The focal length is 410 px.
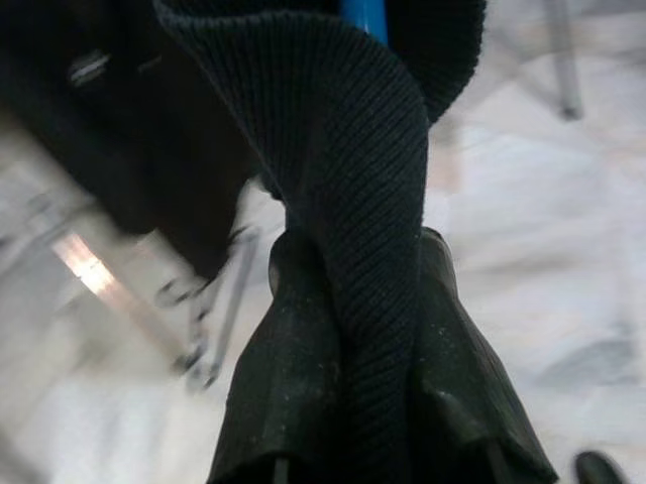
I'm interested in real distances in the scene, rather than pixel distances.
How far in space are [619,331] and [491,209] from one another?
1.065 feet

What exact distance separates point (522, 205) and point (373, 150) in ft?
2.98

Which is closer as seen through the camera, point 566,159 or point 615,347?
point 615,347

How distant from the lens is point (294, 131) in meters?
0.07

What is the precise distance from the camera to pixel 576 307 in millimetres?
771

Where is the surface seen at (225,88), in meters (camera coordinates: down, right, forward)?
(-0.025, -0.016, 0.064)

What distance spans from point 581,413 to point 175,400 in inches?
28.41

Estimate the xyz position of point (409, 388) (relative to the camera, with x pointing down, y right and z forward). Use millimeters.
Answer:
(20, 11, 57)

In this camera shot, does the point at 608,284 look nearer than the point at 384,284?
No

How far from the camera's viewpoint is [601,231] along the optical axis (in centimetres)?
82.7

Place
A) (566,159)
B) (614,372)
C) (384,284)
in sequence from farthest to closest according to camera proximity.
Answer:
(566,159)
(614,372)
(384,284)

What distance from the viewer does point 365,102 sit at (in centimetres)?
5.8

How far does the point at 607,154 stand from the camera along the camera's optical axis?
0.90m

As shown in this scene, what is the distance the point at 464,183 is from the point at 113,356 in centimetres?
83.1

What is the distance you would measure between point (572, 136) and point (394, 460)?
3.516 feet

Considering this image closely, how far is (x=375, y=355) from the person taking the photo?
57 millimetres

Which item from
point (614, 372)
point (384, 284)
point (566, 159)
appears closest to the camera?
point (384, 284)

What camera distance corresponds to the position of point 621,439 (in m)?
0.65

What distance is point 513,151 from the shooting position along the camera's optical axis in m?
0.93

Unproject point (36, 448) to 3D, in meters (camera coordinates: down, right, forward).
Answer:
(0.389, -0.562, 0.770)

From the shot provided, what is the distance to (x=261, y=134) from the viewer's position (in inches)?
2.66

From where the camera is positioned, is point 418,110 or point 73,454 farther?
point 73,454

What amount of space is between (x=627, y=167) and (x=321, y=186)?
1.06m
